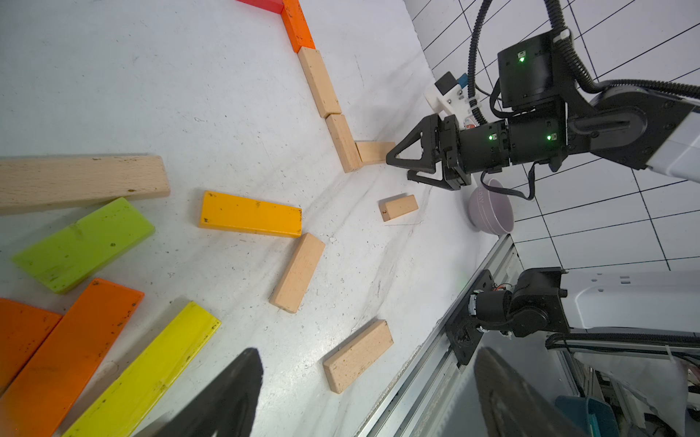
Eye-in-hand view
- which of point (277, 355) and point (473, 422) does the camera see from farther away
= point (473, 422)
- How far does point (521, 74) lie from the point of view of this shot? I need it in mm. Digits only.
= 255
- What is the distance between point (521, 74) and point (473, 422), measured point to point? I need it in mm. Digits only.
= 462
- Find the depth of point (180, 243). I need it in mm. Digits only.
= 204
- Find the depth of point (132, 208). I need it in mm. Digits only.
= 179
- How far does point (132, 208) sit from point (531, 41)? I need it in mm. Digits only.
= 377
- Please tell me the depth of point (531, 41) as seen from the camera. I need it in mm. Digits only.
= 245
